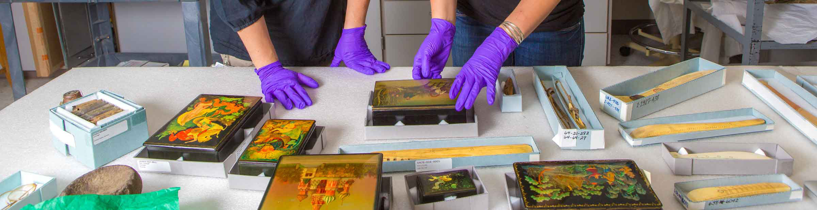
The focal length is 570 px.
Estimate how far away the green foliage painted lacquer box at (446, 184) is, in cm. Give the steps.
Endpoints: (416, 190), (473, 181)
Actual size ≈ 9.0 cm
Size in pixels = √((473 − 416)² + (190 − 181)²) = 58 px
Distance from the camera = focal length × actual size / size in pixels = 570 × 9.0 / 58 = 88.4 cm
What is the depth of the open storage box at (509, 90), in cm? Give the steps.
Endpoints: (507, 68), (510, 112)
Actual size ≈ 9.7 cm
Size in pixels = √((510 − 507)² + (112 − 68)²) = 44 px
Distance from the camera = focal length × actual size / size in pixels = 570 × 9.7 / 44 = 125.7 cm
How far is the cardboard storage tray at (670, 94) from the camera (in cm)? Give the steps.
Endpoints: (601, 110), (726, 69)
Actual size ≈ 29.8 cm
Size in pixels = √((726 − 601)² + (110 − 69)²) = 132 px
Distance from the camera = focal length × actual size / size in pixels = 570 × 29.8 / 132 = 128.7 cm
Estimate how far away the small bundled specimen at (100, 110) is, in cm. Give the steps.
Endpoints: (70, 112), (124, 110)
Actual size ≈ 10.5 cm
Size in pixels = √((124 − 70)² + (112 − 110)²) = 54 px
Distance from the camera = focal length × actual size / size in pixels = 570 × 10.5 / 54 = 110.8 cm
